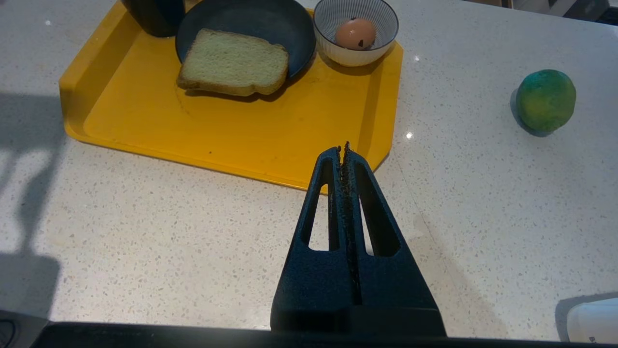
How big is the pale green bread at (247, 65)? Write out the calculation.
Real span: about 13.6 cm
Edge pixels: (186, 57), (287, 71)
Apparent span = sqrt((287 - 186)^2 + (71 - 57)^2) = 102 px
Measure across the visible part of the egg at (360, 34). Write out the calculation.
Real span: about 5.4 cm
Edge pixels: (337, 31), (375, 36)
Apparent span = sqrt((375 - 337)^2 + (36 - 31)^2) = 38 px
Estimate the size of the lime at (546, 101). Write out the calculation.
Real span: about 7.9 cm
Edge pixels: (546, 69), (546, 131)
Apparent span = 131 - 69 = 62 px
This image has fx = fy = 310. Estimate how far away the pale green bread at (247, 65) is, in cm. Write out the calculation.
Depth = focal length * real span / apparent span = 310 * 13.6 / 102 = 41.3 cm
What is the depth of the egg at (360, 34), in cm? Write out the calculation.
Depth = focal length * real span / apparent span = 310 * 5.4 / 38 = 44.1 cm
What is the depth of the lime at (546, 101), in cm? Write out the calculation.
Depth = focal length * real span / apparent span = 310 * 7.9 / 62 = 39.5 cm
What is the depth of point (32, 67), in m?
0.437
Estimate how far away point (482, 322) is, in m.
0.322
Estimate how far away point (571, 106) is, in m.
0.376
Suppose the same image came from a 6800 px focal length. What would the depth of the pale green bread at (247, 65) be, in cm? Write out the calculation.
Depth = focal length * real span / apparent span = 6800 * 13.6 / 102 = 906.7 cm
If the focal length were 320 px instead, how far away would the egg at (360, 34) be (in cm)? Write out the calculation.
Depth = focal length * real span / apparent span = 320 * 5.4 / 38 = 45.5 cm
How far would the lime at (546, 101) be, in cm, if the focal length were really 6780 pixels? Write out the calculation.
Depth = focal length * real span / apparent span = 6780 * 7.9 / 62 = 863.9 cm
